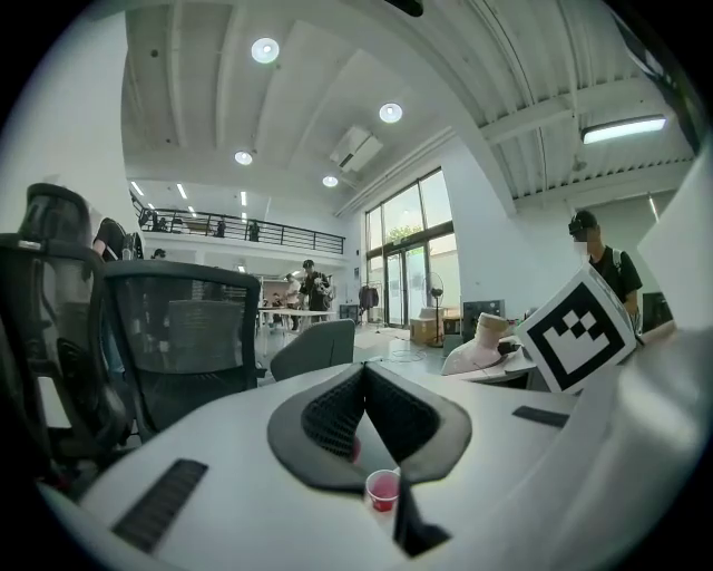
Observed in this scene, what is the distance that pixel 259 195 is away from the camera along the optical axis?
4.539m

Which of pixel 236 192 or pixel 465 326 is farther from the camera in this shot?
pixel 236 192

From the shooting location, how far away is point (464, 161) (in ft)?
10.094

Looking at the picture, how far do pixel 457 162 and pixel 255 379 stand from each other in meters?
5.039

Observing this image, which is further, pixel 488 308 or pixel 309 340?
pixel 488 308

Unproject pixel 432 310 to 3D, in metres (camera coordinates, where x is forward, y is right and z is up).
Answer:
(3.449, 1.595, -0.611)

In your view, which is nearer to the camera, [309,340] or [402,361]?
[309,340]

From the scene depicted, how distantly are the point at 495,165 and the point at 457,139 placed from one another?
2.936 metres

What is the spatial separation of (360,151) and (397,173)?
1217 millimetres

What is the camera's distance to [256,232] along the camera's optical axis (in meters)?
4.632

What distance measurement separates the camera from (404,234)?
4.810 meters

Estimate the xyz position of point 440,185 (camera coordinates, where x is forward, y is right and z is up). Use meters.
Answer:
(3.867, 2.165, 2.577)

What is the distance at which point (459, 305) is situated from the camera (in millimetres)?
3538

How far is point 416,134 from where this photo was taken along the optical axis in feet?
11.580

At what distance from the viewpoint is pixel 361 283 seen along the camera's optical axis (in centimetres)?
572.5

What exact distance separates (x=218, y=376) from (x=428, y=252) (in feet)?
15.052

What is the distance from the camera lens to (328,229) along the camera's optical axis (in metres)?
6.105

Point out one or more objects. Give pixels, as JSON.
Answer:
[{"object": "small pink cup", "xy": [383, 489]}]
